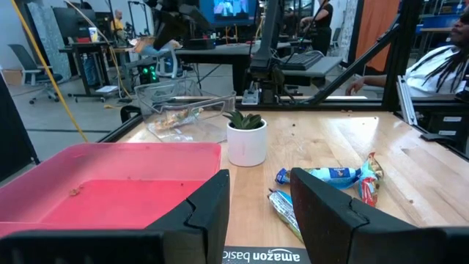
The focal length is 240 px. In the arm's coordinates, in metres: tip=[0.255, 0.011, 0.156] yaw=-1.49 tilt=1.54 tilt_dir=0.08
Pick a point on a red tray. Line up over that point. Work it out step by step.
Red tray: at (111, 184)
Where the gripper would land: below the image
Offset right in the image ~ -0.230 m
Offset up in the image ~ 0.248 m
Image right, in the arm's axes = (cos(yaw), sin(yaw)) = (cos(-1.49), sin(-1.49)) = (0.081, -0.997)
Image up, in the arm's axes = (-sin(yaw), cos(yaw)) = (0.997, 0.081)
Move = offset right * image right + offset up * image up = -0.230 * (0.081, -0.997) + 0.248 * (0.997, 0.081) = (0.229, 0.249) m
New position = tip + move = (0.255, 0.011) + (0.229, 0.249) = (0.484, 0.260) m
Distance to move = sqrt(0.229**2 + 0.249**2) = 0.338 m
Lined up before the move (within 0.02 m)? 0.338 >= 0.02, so no
